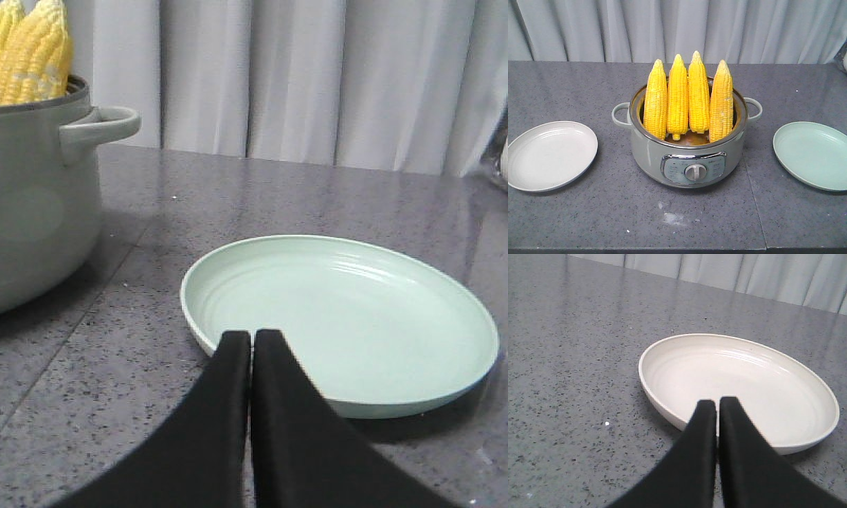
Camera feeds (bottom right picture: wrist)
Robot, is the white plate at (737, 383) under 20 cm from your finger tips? No.
